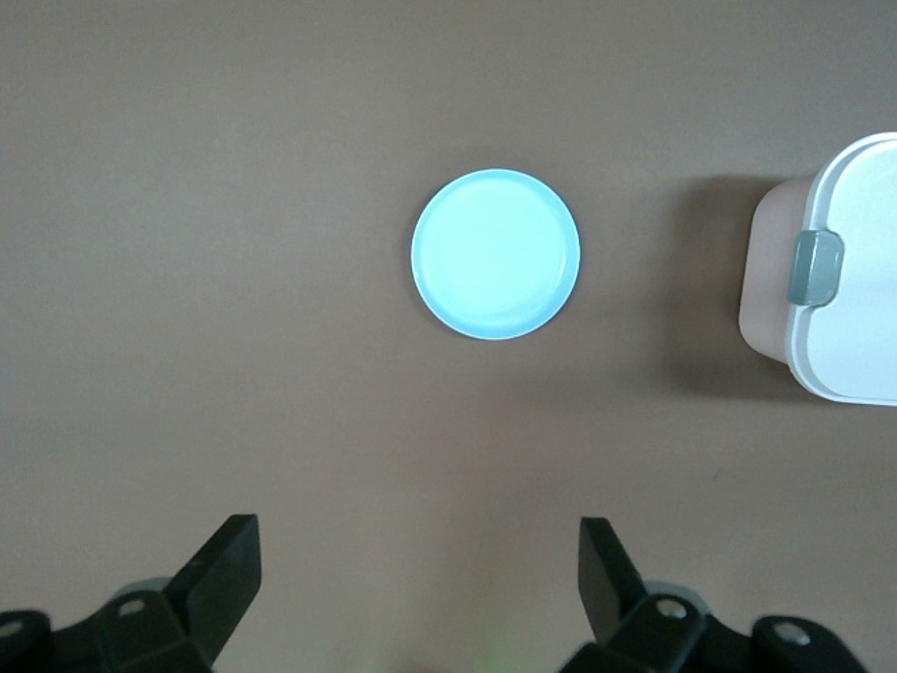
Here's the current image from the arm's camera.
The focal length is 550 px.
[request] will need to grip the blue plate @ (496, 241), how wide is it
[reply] 18.5 cm
